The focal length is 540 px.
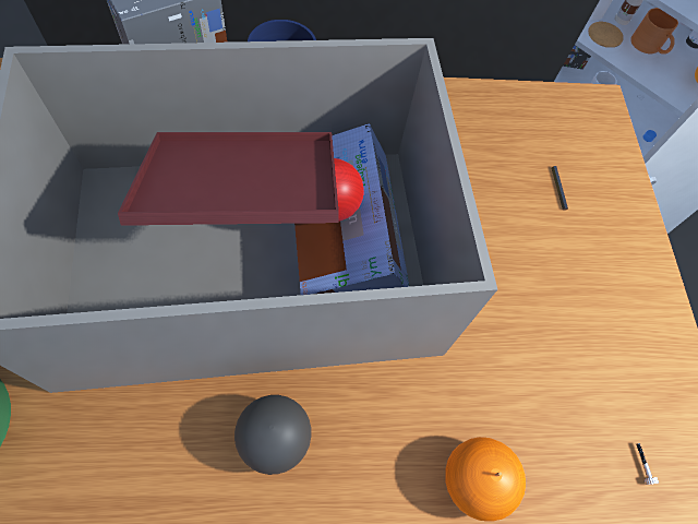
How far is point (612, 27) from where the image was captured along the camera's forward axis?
5.087 ft

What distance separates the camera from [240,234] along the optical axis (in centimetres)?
59.4

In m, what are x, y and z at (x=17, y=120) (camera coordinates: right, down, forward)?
(-0.283, -0.121, 0.465)

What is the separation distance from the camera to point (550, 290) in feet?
1.959

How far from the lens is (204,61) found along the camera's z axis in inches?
19.60

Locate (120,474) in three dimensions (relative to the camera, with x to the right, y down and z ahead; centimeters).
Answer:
(-20.3, 18.8, 48.2)

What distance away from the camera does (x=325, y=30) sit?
861mm

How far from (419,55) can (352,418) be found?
13.94 inches

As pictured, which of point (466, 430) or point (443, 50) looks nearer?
point (466, 430)

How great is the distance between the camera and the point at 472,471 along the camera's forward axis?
17.75 inches

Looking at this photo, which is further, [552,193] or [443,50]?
[443,50]

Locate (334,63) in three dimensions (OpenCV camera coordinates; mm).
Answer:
(-14, -189, 519)

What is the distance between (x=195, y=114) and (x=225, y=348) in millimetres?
253

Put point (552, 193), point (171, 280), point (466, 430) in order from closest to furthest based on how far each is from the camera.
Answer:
point (466, 430) → point (171, 280) → point (552, 193)

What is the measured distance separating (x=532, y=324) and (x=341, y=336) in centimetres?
23.3

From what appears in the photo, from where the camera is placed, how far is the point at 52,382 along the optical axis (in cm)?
48.0

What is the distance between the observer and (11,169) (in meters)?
0.447

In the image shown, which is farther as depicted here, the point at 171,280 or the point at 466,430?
the point at 171,280

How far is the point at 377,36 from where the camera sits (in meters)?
0.874

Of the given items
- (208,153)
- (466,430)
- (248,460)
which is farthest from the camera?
(466,430)

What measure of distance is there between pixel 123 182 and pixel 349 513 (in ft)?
1.387

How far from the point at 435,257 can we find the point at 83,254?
0.365 m

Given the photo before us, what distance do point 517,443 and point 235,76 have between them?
0.443 meters
